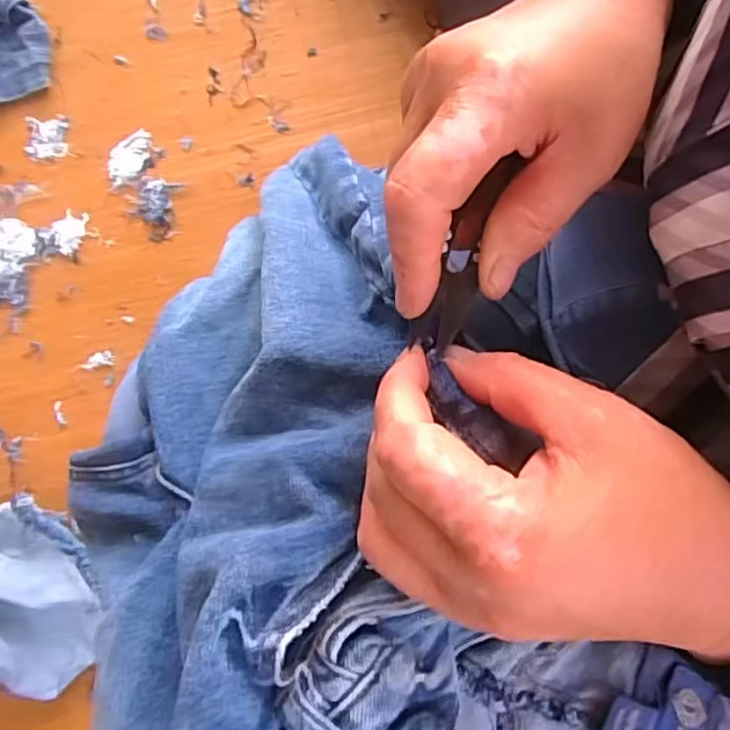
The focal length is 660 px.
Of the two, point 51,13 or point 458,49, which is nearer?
point 458,49

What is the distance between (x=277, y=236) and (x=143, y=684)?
0.739 ft

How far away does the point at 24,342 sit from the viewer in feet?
2.782

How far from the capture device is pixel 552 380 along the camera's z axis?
0.219 meters

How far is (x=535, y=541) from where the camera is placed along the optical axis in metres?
0.190

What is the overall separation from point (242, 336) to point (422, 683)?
0.210 metres

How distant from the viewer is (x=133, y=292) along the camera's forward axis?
0.833 metres

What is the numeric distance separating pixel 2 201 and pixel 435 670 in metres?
0.850

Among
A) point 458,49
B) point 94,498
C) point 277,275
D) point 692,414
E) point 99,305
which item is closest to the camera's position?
point 458,49

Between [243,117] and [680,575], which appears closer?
[680,575]

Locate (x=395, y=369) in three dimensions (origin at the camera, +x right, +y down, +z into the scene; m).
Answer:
(0.011, -0.001, 0.230)

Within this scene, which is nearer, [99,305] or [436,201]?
[436,201]

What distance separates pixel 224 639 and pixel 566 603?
0.125 meters

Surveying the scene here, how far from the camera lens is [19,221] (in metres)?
0.852

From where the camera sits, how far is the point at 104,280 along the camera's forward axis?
0.840m

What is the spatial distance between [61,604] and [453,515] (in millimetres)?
704

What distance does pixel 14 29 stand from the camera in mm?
875

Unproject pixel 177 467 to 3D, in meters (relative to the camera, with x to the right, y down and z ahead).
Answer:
(-0.100, 0.051, 0.375)

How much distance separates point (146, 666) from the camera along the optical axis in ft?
1.136

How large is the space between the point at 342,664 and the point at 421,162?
0.577 ft

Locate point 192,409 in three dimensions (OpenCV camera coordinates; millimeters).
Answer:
(-96, 21, 384)

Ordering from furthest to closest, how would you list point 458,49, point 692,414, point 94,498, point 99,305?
point 99,305 > point 94,498 > point 692,414 > point 458,49

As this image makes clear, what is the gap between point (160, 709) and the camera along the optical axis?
340mm
